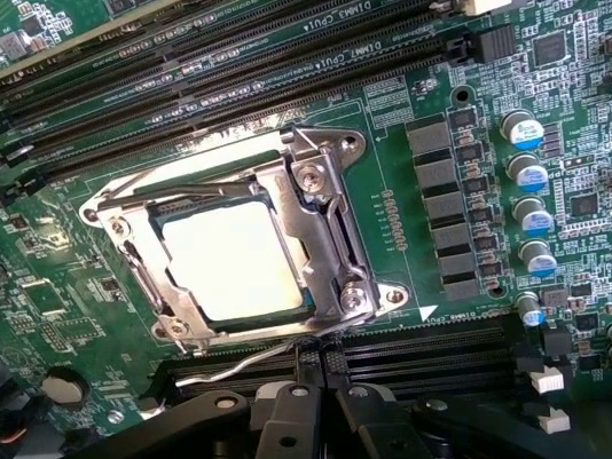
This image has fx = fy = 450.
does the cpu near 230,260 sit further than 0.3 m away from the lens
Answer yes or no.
No.
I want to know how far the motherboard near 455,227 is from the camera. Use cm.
13.3 cm.
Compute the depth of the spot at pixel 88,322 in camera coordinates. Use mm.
186 mm.
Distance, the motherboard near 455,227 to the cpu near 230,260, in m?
0.071 m.
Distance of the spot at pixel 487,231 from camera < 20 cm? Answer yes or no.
Yes.
